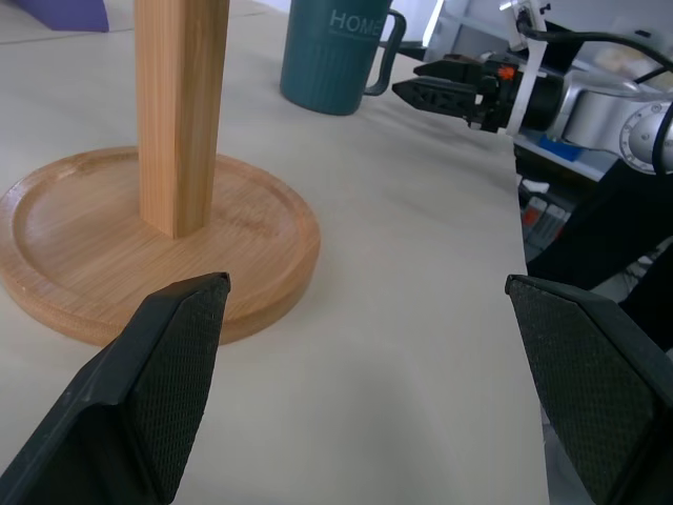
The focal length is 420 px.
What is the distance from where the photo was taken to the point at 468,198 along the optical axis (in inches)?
11.95

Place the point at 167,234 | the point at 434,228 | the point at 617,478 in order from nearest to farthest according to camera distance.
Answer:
the point at 617,478 < the point at 167,234 < the point at 434,228

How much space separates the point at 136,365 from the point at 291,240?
130mm

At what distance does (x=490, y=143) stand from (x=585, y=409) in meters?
0.39

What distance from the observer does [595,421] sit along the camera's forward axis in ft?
0.22

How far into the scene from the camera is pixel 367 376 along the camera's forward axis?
6.08 inches

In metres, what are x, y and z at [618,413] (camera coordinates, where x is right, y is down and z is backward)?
(0.043, 0.025, -0.063)

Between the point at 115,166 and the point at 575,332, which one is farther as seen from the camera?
the point at 115,166

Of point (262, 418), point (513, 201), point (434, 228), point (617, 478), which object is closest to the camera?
point (617, 478)

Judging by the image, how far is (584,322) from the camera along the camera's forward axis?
7.2 cm

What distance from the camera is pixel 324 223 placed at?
0.749ft

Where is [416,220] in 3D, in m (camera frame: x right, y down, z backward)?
(0.050, -0.020, -0.257)

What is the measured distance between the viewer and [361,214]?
0.24 meters

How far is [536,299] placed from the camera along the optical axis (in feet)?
0.29

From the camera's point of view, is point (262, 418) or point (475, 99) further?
point (475, 99)

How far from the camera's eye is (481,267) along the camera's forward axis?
23.5 centimetres

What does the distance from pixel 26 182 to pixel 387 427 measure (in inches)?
6.82

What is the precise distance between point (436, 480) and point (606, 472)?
0.240 ft

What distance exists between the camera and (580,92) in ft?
1.10

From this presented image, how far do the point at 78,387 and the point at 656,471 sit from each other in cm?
8.4

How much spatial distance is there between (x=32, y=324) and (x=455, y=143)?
353 mm

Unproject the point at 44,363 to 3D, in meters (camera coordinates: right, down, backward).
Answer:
(-0.091, 0.034, -0.128)

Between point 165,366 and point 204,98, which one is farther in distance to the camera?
point 204,98
